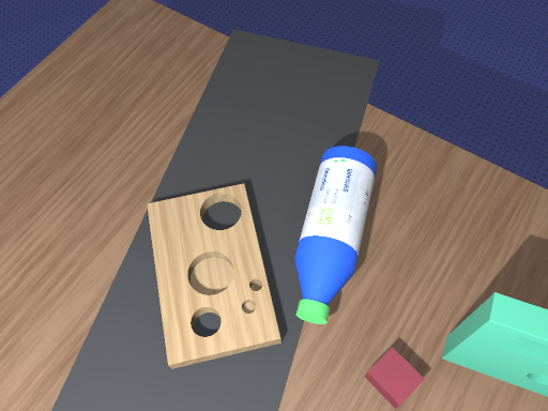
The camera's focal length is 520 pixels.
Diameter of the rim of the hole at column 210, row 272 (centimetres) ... 5 centimeters
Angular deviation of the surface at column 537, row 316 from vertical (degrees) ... 90°
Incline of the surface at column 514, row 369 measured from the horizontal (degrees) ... 90°
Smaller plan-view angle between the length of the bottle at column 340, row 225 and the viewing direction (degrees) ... 18°
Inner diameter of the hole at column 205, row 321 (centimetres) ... 3 centimeters
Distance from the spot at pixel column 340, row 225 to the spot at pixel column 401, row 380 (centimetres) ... 15 centimeters
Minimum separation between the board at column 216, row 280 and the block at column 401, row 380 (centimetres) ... 8 centimeters
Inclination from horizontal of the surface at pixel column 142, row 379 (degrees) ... 0°
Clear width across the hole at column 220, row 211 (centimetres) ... 4 centimeters
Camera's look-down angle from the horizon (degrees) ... 62°
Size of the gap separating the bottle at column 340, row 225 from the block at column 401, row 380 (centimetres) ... 6 centimeters
